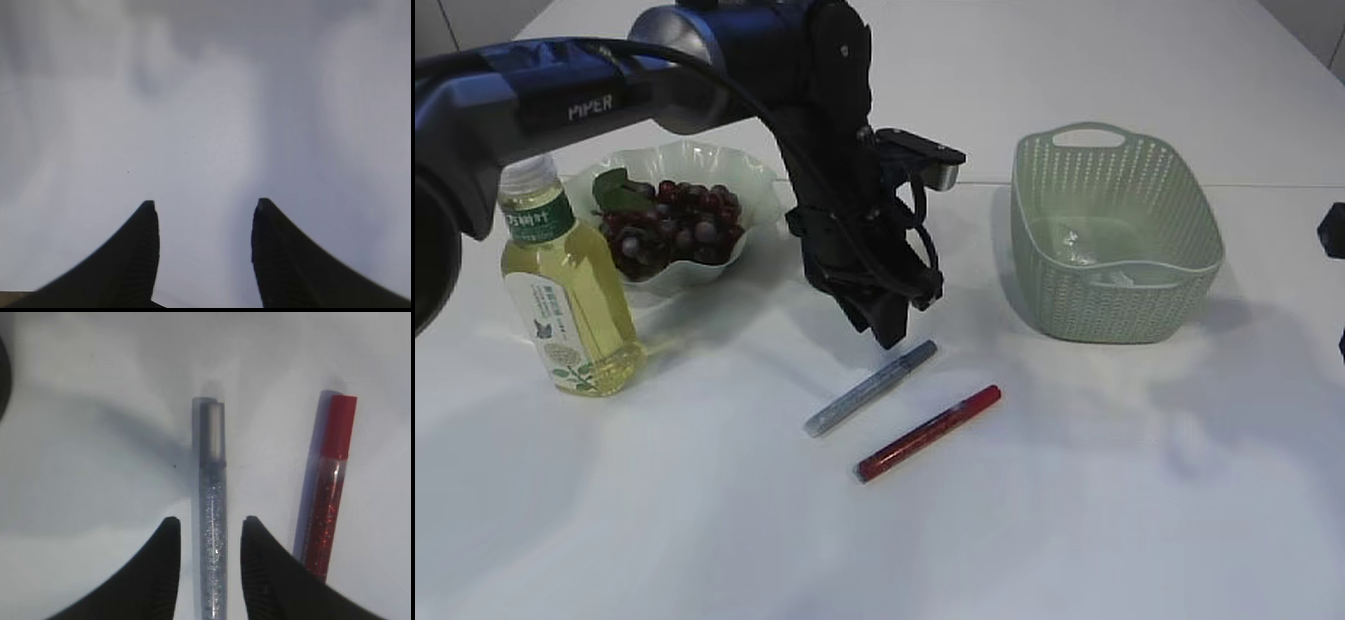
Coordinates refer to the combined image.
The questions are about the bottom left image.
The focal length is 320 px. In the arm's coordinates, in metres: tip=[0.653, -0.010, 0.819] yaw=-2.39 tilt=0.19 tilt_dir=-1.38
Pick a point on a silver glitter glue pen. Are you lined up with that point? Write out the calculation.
Silver glitter glue pen: pixel (212, 523)
Going straight down, the gripper lands at: (201, 500)
Offset right in the image ≈ 0.005 m
Offset up in the image ≈ -0.013 m
Image right, in the arm's axes = (cos(yaw), sin(yaw)) = (cos(-2.39), sin(-2.39)) = (-0.731, -0.683)
Image up, in the arm's axes = (-sin(yaw), cos(yaw)) = (0.683, -0.731)
Move = offset right × image right + offset up × image up = 0.005 × (-0.731, -0.683) + (-0.013) × (0.683, -0.731) = (-0.013, 0.006) m
New position = tip + move = (0.653, -0.010) + (-0.013, 0.006) = (0.640, -0.004) m
Distance to move = √((-0.013)² + 0.006²) = 0.014 m
Lined up (within 0.02 m)? 0.014 < 0.02, so yes
